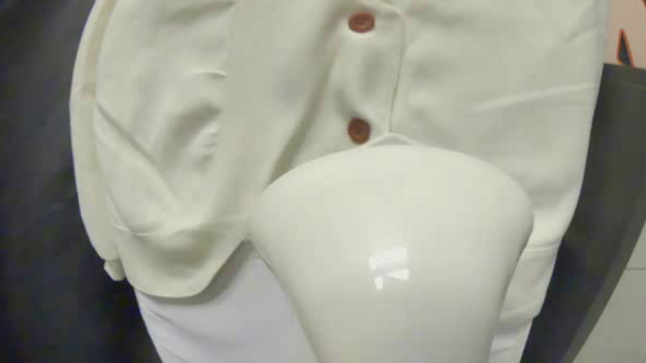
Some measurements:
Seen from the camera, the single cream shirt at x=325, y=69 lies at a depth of 7.3 in.
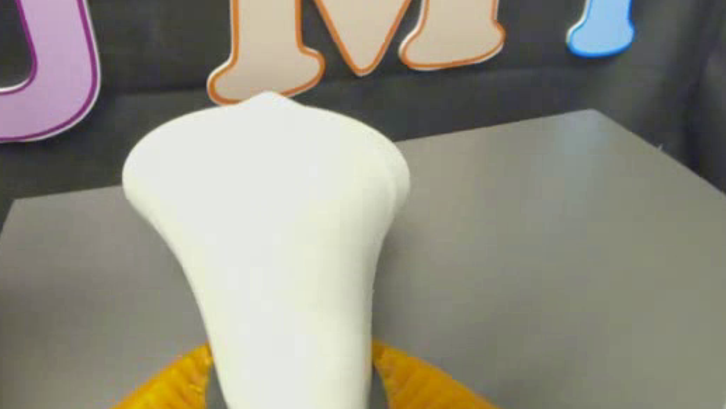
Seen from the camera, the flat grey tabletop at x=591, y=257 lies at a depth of 11.6 in.
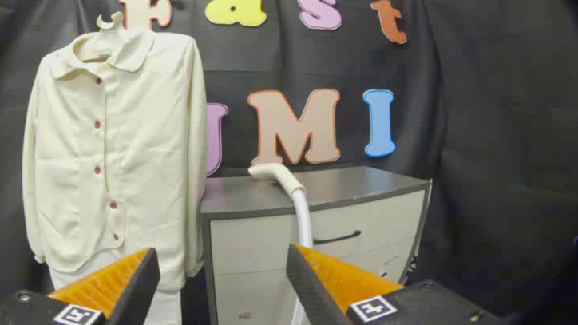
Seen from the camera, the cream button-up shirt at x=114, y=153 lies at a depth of 15.5 in.
